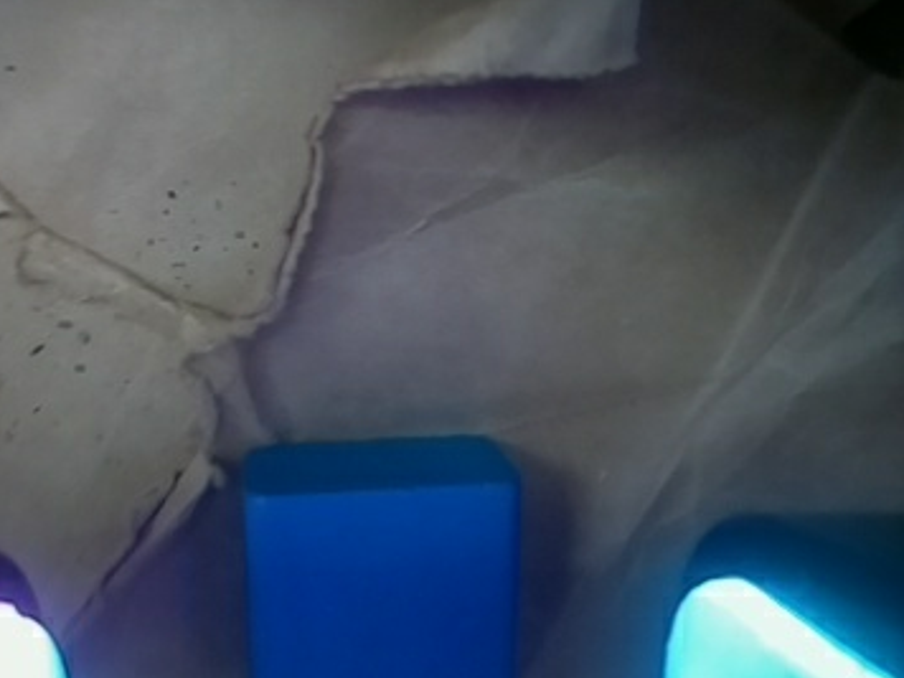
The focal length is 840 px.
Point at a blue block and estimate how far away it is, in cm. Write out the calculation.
Position in the image: (382, 539)
Edge pixels: (252, 669), (514, 669)
Span in pixels = 514 - 252 = 262 px
Real span ~ 3.0 cm
Distance = focal length * real span / span in pixels = 840 * 3.0 / 262 = 9.6 cm
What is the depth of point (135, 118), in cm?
10.2
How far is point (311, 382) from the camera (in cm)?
10.7
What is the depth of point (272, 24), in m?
0.101
